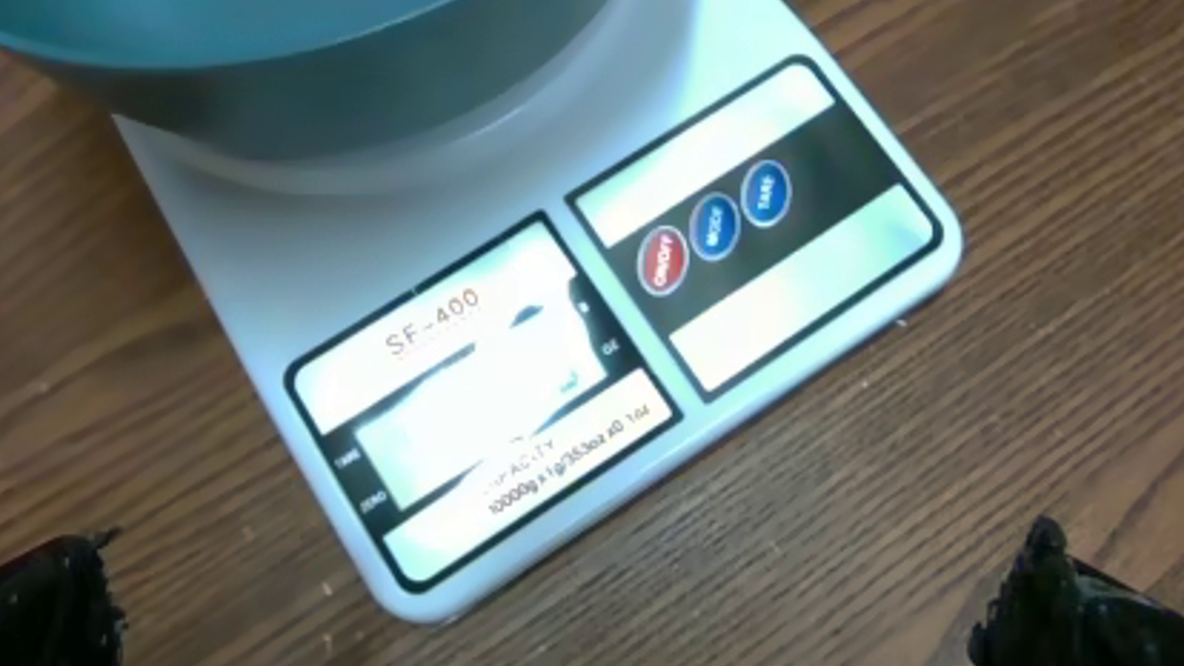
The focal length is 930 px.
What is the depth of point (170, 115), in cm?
15.7
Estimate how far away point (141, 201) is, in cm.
24.2
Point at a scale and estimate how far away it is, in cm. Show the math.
Position in the image: (524, 295)
Endpoints: (257, 385), (826, 54)
Apparent size = √((826 - 257)² + (385 - 54)²) = 658 px
Real size ≈ 15.0 cm
Distance from the camera = focal length · real size / apparent size = 930 · 15.0 / 658 = 21.2 cm
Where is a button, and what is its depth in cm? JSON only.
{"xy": [664, 247], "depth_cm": 20.7}
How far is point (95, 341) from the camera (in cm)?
22.8
